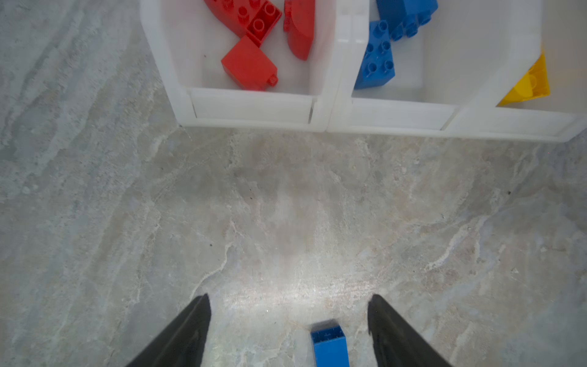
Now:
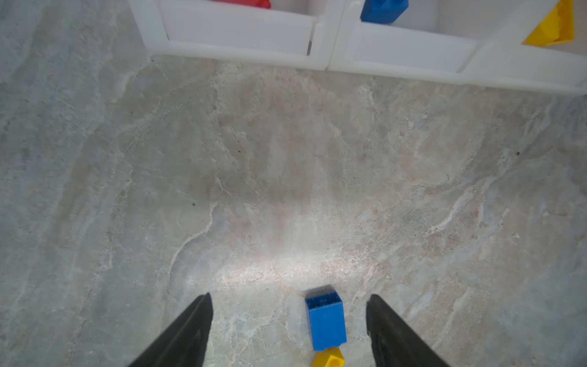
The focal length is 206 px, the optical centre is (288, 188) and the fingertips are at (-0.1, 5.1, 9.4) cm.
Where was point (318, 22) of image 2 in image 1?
[316, 101]
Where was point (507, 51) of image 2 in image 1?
[484, 112]
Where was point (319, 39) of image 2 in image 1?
[318, 112]
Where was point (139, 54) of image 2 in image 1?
[170, 121]
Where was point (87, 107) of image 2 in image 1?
[126, 165]
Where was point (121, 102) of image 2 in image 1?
[154, 160]
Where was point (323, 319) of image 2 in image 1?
[327, 352]
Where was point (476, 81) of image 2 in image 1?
[459, 135]
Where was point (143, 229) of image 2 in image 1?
[167, 267]
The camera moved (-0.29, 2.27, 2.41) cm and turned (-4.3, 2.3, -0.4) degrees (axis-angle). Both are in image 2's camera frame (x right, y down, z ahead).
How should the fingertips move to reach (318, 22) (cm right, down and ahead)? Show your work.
Match in image 1: (316, 101)
Lens distortion: small
With the camera's turn undone = (316, 101) rotated by (4.3, -2.3, 0.4) degrees = (309, 83)
Parallax in y = 83 - 22 = 61 px
Pixels from centre = 83 - 188 = -105 px
Depth = (focal length × move down - pixels from centre × move ahead) / parallax = (206 × 2.27 - (-105) × 2.41) / 61 = (467.62 - (-253.05)) / 61 = 720.67 / 61 = 11.8 cm
Right of the camera ≈ 1.7 cm
Down from the camera ≈ -8.9 cm
From the fingertips = (right, down, depth) - fingertips = (1.7, -8.9, 11.8) - (-0.1, 5.1, 9.4) = (1.8, -14.0, 2.4) cm
Between the fingers? no
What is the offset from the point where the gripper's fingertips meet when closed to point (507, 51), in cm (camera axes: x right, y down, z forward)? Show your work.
Match in image 1: (484, 112)
Lens distortion: small
With the camera's turn undone = (484, 112) rotated by (4.3, -2.3, 0.4) degrees = (475, 98)
Parallax in y = 98 - 51 = 47 px
Pixels from centre = 98 - 188 = -90 px
Depth = (focal length × move down - pixels from centre × move ahead) / parallax = (206 × 2.27 - (-90) × 2.41) / 47 = (467.62 - (-216.9)) / 47 = 684.52 / 47 = 14.6 cm
Right of the camera ≈ 15.5 cm
Down from the camera ≈ -9.1 cm
From the fingertips = (right, down, depth) - fingertips = (15.5, -9.1, 14.6) - (-0.1, 5.1, 9.4) = (15.6, -14.2, 5.2) cm
Between the fingers? no
